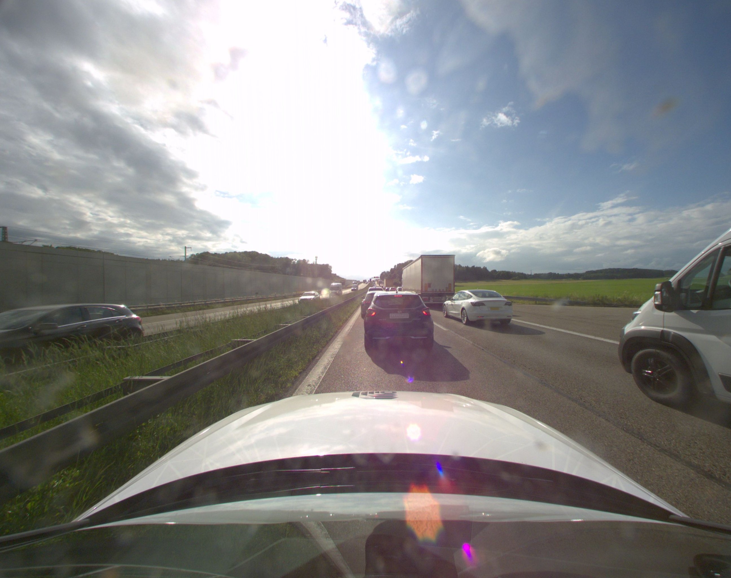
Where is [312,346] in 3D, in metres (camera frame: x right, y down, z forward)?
(-1.44, 1.46, 6.79)

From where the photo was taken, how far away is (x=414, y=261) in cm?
2473

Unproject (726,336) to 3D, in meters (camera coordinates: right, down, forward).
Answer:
(3.74, 0.51, 2.87)

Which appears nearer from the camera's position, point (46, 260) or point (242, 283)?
point (46, 260)

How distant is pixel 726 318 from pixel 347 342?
669cm

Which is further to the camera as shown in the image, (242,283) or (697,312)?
(242,283)

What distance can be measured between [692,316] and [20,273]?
107ft

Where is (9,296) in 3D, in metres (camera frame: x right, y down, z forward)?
(-24.57, 0.63, 18.63)

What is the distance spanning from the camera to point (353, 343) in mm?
7558

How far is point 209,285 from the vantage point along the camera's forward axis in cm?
4126

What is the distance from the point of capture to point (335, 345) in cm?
742

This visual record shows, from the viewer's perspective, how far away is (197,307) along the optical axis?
94.1ft

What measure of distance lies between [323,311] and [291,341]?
15.5 feet

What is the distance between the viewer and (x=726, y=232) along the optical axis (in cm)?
292

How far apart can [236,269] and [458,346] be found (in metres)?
50.2

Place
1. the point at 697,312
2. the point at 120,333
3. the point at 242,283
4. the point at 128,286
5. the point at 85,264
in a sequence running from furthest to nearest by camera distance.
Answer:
the point at 242,283
the point at 128,286
the point at 85,264
the point at 120,333
the point at 697,312

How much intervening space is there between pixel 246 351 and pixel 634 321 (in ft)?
18.9

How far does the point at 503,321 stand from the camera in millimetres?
11322

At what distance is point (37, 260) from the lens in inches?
797

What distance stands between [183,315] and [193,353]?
8.41ft

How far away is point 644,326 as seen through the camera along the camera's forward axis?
147 inches

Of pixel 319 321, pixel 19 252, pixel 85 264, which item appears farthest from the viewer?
pixel 85 264

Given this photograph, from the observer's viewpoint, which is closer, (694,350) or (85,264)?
(694,350)
